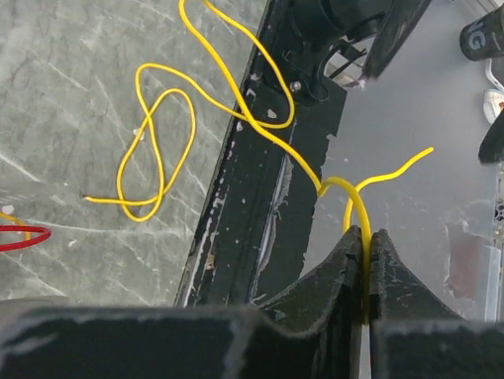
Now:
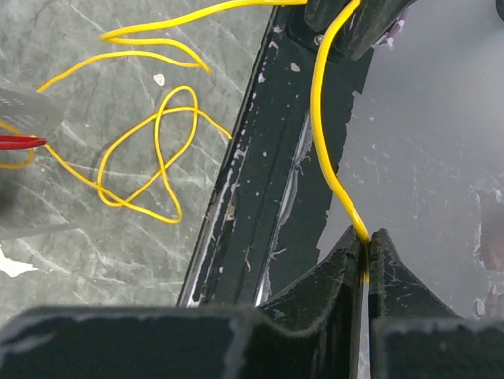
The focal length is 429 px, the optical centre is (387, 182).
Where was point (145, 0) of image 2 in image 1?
[123, 55]
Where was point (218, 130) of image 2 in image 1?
[197, 180]
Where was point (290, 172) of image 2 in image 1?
[268, 217]
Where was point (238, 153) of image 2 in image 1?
[217, 202]
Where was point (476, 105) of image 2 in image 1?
[443, 140]
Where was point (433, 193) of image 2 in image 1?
[404, 228]
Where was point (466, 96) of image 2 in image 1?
[434, 132]
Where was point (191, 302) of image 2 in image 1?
hidden
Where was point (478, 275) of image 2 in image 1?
[448, 304]
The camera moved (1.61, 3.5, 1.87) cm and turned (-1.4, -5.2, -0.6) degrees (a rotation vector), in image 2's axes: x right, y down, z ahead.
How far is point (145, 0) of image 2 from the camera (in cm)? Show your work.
In image 1: (123, 55)
Lens distortion: small
Corrected for the turn = (123, 55) rotated by (1.4, 5.2, 0.6) degrees = (174, 48)
Parallax in y = 48 - 0 = 48 px
Pixels from centre = 48 - 182 = -134 px
Depth = (focal length * move down - pixels from centre * move ahead) / parallax = (429 * 3.5 - (-134) * 1.87) / 48 = (1501.5 - (-250.58)) / 48 = 1752.08 / 48 = 36.5 cm
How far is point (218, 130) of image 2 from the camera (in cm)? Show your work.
In image 1: (197, 180)
Lens distortion: small
Corrected for the turn = (197, 180) rotated by (1.4, 5.2, 0.6) degrees = (242, 168)
Parallax in y = 168 - 130 = 38 px
Pixels from centre = 168 - 182 = -14 px
Depth = (focal length * move down - pixels from centre * move ahead) / parallax = (429 * 3.5 - (-14) * 1.87) / 38 = (1501.5 - (-26.18)) / 38 = 1527.68 / 38 = 40.2 cm
